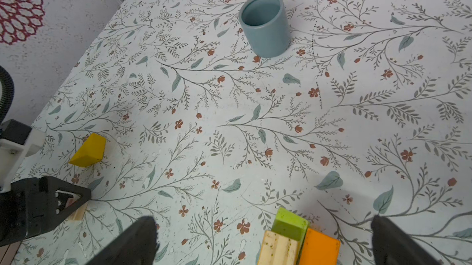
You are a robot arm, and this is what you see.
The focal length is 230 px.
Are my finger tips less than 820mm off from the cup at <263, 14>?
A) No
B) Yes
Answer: B) Yes
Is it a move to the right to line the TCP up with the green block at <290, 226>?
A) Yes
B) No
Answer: A) Yes
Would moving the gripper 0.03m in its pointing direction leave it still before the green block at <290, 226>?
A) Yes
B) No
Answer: A) Yes
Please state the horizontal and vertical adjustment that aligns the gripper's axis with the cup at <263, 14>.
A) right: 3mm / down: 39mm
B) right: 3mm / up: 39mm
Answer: B) right: 3mm / up: 39mm
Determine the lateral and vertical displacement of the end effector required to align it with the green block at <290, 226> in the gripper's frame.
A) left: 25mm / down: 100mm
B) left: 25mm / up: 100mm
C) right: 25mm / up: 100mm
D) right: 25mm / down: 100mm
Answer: D) right: 25mm / down: 100mm
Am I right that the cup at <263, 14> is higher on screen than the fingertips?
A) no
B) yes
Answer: B) yes
